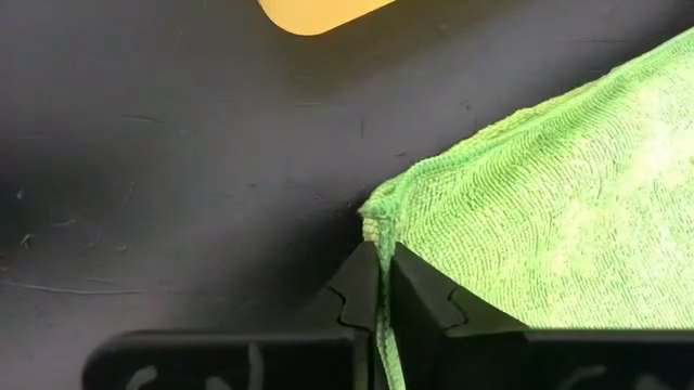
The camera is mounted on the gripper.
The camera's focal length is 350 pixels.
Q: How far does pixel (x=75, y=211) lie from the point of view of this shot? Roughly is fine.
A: 0.14 m
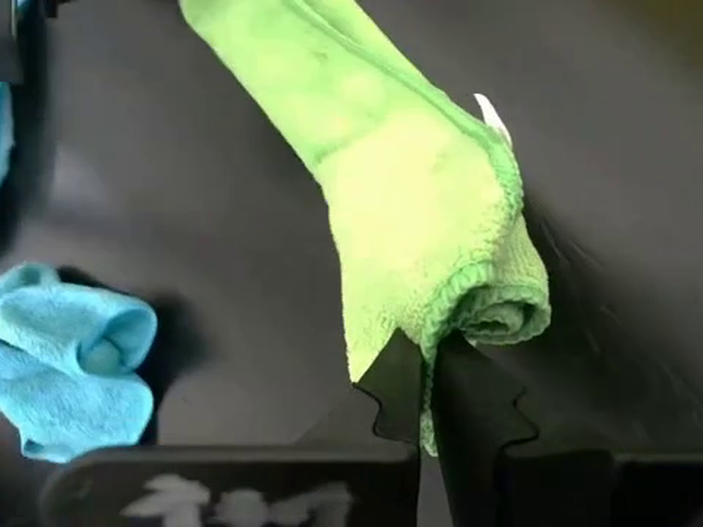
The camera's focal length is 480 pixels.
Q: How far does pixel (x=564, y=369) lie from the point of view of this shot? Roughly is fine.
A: 0.18 m
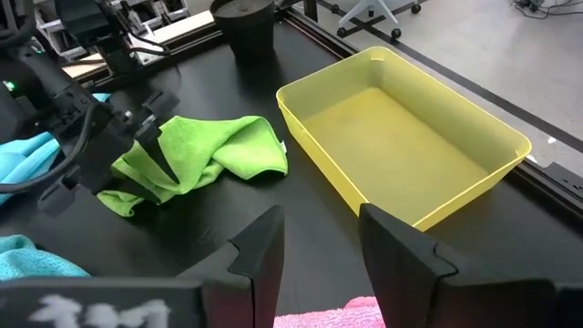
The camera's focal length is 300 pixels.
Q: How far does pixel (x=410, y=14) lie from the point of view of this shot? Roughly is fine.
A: 2.42 m
